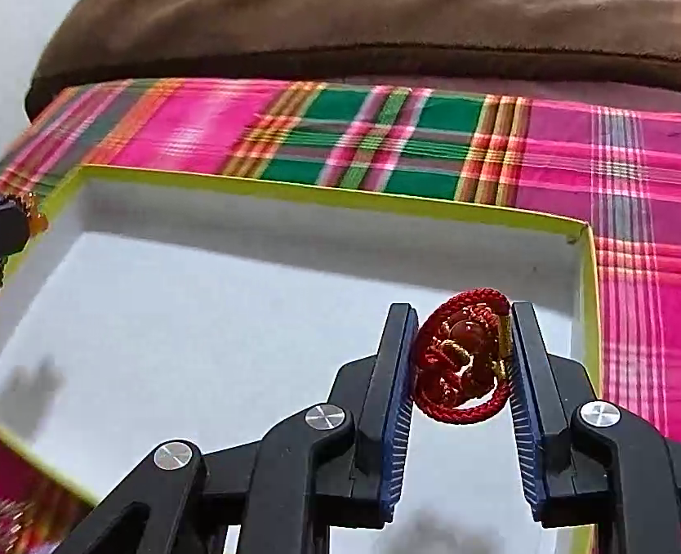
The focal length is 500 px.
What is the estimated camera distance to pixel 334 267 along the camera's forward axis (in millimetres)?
229

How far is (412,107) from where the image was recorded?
11.98 inches

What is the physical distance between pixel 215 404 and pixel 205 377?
0.045 feet

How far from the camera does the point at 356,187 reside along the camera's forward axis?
26.4cm

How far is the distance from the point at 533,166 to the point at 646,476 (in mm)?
221

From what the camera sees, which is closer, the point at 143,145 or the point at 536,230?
the point at 536,230

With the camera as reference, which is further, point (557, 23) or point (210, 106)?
point (557, 23)

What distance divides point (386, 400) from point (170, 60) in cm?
70.2

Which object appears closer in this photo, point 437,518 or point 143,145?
point 437,518

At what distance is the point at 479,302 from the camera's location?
11.6cm

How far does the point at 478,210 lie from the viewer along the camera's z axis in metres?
0.197

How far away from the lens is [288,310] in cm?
22.0

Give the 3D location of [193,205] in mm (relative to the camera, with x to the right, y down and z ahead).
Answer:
(-78, -34, 253)

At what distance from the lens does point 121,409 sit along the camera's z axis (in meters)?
0.200

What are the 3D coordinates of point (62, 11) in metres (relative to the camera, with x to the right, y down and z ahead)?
(-0.977, -0.792, 1.308)

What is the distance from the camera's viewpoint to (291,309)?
22.0cm

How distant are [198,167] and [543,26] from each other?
454 millimetres
